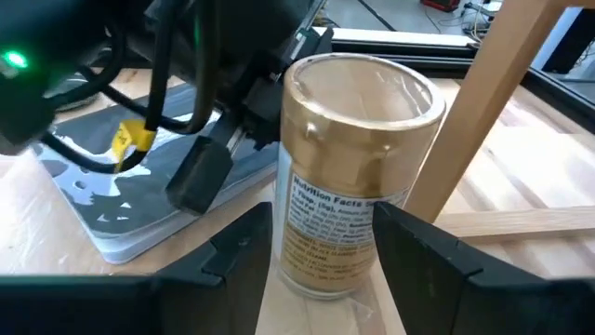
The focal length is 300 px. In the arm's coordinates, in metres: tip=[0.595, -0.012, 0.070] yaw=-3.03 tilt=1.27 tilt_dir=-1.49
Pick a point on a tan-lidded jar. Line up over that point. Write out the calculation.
Tan-lidded jar: pixel (349, 177)
Where the gripper would land: (306, 314)
Error right in the picture: about 0.007 m
Error up in the picture: about 0.008 m
Picture right, in the arm's axes = (cos(yaw), sin(yaw)) = (cos(-3.03), sin(-3.03)) = (-0.994, -0.111)
Picture up, in the arm's axes = (-sin(yaw), cos(yaw)) = (0.111, -0.994)
Move = error right * picture right + error up * picture up = 0.007 * (-0.994, -0.111) + 0.008 * (0.111, -0.994) = (-0.006, -0.009) m
New position = tip + move = (0.595, -0.012) + (-0.006, -0.009) = (0.589, -0.021) m
Distance to move = sqrt((-0.006)^2 + (-0.009)^2) = 0.011 m
Lined up before moving (within 0.02 m)? 0.011 < 0.02, so yes
